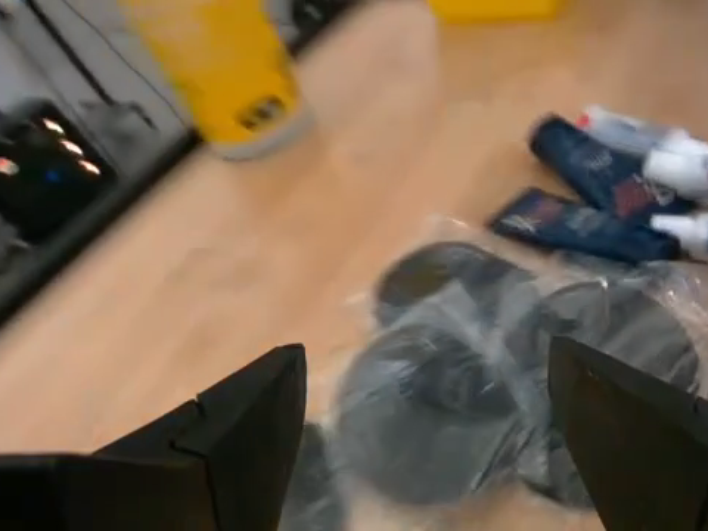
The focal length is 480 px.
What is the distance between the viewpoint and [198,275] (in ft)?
1.201

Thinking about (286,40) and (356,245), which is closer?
(356,245)

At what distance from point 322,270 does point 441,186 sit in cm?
10.5

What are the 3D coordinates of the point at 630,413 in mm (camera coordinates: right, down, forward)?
(44, 24, 73)

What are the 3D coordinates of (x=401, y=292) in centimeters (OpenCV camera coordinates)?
(2.7, 1.6, 27.0)

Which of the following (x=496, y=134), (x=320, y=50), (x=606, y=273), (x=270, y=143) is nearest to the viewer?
(x=606, y=273)

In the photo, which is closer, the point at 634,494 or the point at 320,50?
the point at 634,494

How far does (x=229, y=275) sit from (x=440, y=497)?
0.726 ft

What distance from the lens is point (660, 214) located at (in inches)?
9.95

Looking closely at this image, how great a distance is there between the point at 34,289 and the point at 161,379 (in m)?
0.198

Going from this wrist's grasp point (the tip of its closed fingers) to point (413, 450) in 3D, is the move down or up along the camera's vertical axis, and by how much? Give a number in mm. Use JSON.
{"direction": "down", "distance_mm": 61}

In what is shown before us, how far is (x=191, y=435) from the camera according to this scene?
6.5 centimetres

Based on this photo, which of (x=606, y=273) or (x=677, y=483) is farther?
(x=606, y=273)

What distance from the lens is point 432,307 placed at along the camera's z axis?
0.821ft

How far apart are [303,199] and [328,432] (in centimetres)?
20.1

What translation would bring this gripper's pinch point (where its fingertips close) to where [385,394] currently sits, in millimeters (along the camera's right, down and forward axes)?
(-1, 41, 117)

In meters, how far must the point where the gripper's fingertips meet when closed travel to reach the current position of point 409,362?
0.125

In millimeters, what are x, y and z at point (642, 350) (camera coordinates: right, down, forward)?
(119, 35, 189)

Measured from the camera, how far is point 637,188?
0.876ft

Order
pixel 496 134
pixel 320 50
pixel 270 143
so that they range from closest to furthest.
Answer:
pixel 496 134 → pixel 270 143 → pixel 320 50

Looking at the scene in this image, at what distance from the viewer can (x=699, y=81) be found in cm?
32.6

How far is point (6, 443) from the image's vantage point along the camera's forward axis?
31.5 cm

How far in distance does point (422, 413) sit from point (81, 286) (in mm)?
325

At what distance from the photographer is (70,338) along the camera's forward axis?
1.203ft

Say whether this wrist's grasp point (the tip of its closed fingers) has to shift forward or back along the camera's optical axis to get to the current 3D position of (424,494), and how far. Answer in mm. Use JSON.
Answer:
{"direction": "forward", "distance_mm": 90}

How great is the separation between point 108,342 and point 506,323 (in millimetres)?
279

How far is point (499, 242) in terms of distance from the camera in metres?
0.288
